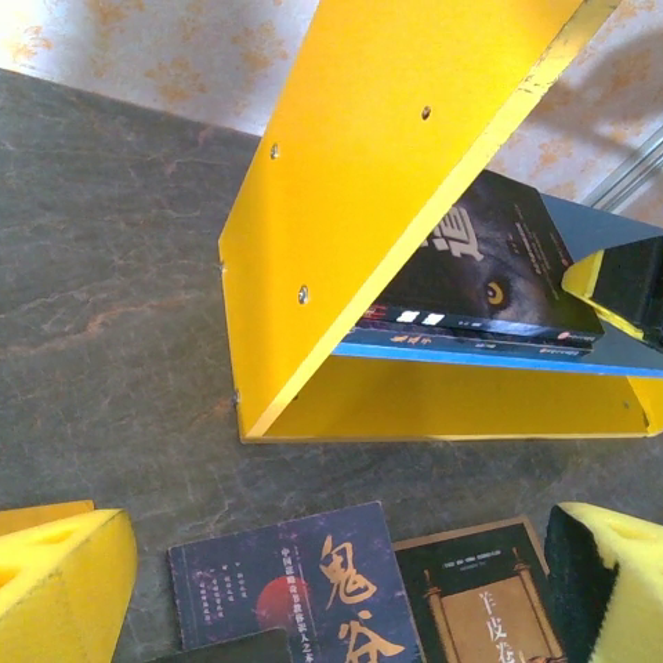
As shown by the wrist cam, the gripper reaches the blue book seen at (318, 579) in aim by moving down.
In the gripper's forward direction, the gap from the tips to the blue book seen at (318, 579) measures 7.0 inches.
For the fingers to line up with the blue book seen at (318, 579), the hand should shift 0.6 inches to the left.
